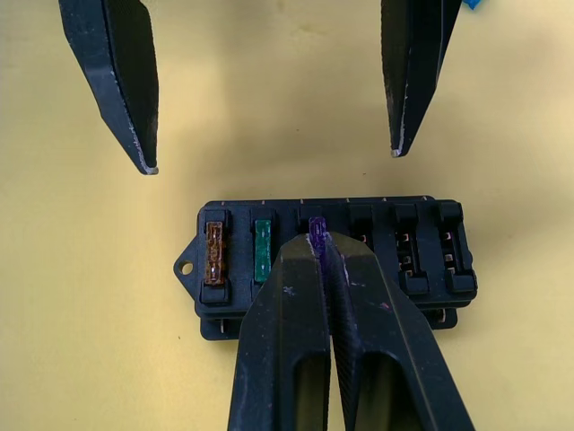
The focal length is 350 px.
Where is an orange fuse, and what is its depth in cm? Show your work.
Position in the image: (215, 255)
Opposite edges: (214, 222), (214, 285)
Apparent span = 285 - 222 = 63 px
Physical span: about 2.1 cm
Depth = focal length * physical span / apparent span = 350 * 2.1 / 63 = 11.7 cm
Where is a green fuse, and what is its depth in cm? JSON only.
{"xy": [262, 250], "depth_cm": 11.4}
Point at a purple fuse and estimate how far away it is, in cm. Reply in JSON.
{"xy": [315, 230], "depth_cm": 10.1}
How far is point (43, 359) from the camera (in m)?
0.116
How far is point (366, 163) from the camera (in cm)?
14.3
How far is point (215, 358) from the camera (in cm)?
12.0
